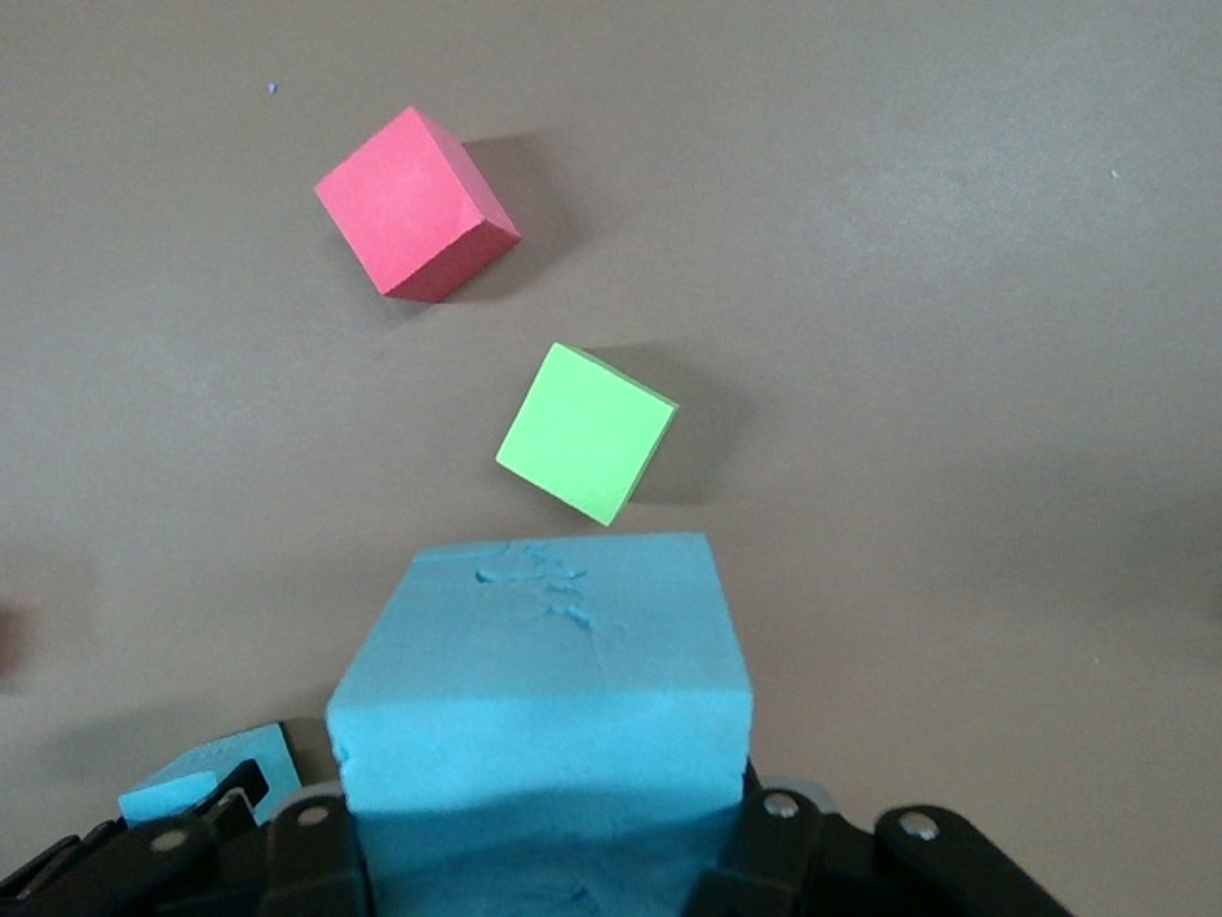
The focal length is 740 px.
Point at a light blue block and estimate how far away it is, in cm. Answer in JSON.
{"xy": [184, 782], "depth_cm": 38.3}
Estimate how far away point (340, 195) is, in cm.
33.2
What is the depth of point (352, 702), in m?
0.105
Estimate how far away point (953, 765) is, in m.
0.377
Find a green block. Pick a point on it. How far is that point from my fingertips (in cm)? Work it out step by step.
Where the fingertips would meet: at (566, 730), depth ≈ 16.4 cm
Green block: at (583, 438), depth ≈ 32.7 cm
Forward = object depth - fingertip depth = 32.7 - 16.4 = 16.3 cm
Right of the fingertips ≈ -0.3 cm
Down from the fingertips ≈ -7.0 cm
Distance = sqrt(forward^2 + right^2 + down^2) = sqrt(16.3^2 + (-0.3)^2 + (-7.0)^2) = 17.7 cm
